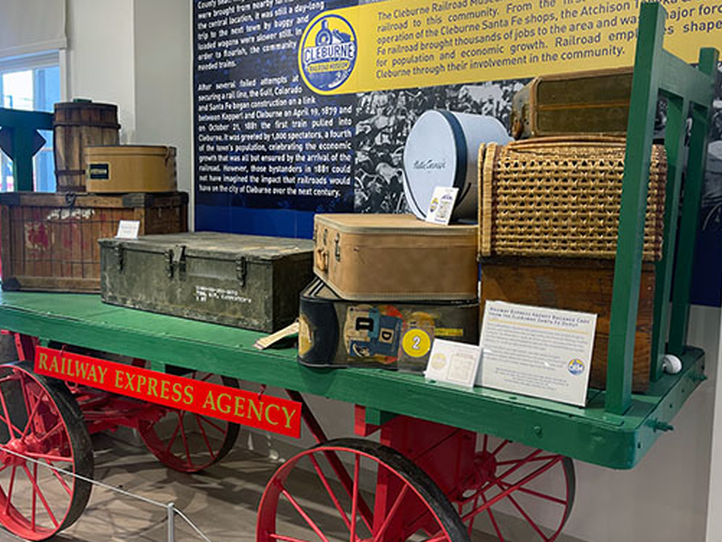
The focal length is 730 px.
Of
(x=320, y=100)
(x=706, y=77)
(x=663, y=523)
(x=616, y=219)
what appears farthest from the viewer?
(x=320, y=100)

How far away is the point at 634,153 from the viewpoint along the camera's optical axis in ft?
5.50

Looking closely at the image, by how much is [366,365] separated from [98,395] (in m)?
1.84

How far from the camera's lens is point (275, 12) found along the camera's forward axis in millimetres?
3897

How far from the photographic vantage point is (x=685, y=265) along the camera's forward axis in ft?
8.04

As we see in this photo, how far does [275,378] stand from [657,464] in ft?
5.21

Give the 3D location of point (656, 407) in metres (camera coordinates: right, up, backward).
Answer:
(0.75, -0.34, -1.87)

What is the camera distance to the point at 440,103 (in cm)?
329

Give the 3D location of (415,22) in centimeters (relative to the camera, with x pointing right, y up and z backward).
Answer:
(25, 115, -334)

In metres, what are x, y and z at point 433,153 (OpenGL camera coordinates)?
(0.24, 0.39, -2.41)

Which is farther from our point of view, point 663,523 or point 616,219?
point 663,523

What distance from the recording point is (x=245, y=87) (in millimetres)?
4071

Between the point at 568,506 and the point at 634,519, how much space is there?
265 millimetres

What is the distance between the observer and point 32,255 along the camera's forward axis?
11.5 feet

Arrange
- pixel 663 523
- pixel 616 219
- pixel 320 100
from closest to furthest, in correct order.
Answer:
pixel 616 219, pixel 663 523, pixel 320 100

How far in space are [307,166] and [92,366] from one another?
1566mm

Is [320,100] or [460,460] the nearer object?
[460,460]

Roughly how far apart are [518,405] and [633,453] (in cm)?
28

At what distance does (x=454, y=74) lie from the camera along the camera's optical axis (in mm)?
3233

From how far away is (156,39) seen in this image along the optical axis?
4.16 m

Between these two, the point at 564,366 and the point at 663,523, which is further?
the point at 663,523

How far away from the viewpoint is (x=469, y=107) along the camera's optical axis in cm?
319

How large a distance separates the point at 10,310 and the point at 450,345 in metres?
2.08
